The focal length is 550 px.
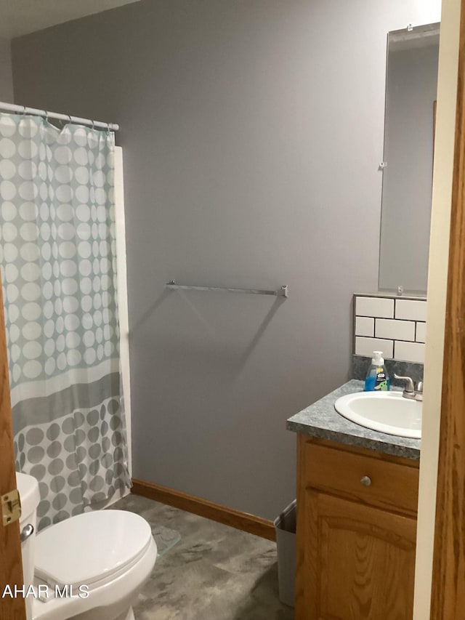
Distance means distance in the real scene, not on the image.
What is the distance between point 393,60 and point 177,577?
6.95 feet

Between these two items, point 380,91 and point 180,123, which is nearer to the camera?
point 380,91

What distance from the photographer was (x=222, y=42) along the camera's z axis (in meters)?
2.32

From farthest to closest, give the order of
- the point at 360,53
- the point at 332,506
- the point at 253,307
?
the point at 253,307 → the point at 360,53 → the point at 332,506

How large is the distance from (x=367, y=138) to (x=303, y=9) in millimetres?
562

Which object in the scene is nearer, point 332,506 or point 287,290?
point 332,506

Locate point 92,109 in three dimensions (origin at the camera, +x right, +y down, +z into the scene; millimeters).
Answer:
(-692, -992, 2742)

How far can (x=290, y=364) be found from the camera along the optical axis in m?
2.33

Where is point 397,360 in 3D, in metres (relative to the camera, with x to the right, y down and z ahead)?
(0.61, 0.19, 2.05)

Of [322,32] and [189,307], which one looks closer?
[322,32]

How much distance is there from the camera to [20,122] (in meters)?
2.21

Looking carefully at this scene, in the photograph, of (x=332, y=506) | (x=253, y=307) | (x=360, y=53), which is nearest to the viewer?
(x=332, y=506)

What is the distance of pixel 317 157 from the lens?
2152 mm

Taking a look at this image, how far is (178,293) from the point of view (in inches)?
103

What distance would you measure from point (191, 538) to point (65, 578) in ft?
3.11

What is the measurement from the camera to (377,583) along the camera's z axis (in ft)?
5.37

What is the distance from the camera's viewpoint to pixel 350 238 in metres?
2.12

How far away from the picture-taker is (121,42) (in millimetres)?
2594

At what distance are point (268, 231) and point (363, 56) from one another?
739mm

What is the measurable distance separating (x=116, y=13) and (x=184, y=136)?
0.69m

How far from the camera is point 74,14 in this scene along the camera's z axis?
2660 mm

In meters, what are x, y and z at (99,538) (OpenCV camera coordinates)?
(-0.44, 0.75, 1.82)

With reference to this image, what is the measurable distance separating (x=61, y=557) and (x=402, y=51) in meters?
2.03
